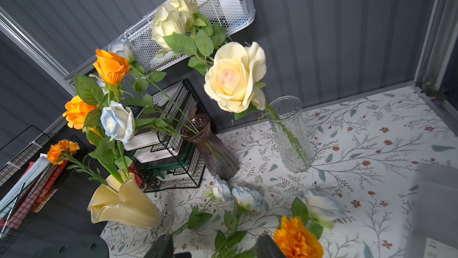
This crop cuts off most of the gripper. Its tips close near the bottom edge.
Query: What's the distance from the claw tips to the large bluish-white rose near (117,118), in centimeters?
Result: approx. 33.0 cm
